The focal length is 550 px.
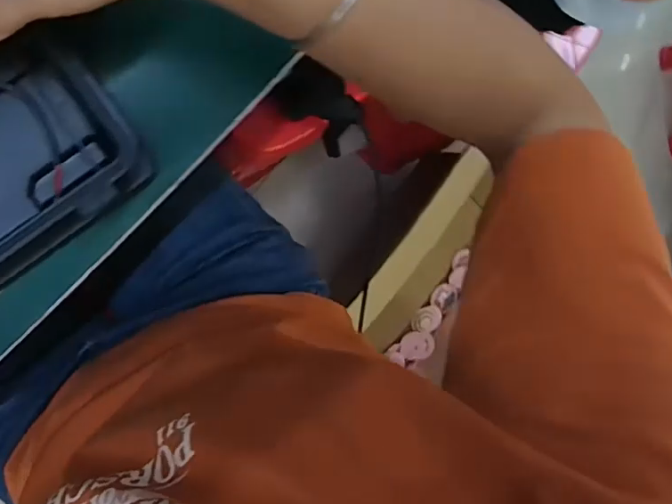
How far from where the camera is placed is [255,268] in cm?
49.2

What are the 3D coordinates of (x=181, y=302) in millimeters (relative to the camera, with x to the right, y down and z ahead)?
(-132, 44, 460)

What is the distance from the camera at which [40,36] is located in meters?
0.216

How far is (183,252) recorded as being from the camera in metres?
0.461

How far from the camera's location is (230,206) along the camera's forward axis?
506mm

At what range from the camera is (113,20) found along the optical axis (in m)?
0.257

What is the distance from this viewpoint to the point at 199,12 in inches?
11.09

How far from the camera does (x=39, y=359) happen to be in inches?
17.07

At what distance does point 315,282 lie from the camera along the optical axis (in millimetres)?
543

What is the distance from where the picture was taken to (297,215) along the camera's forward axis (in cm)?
109.2
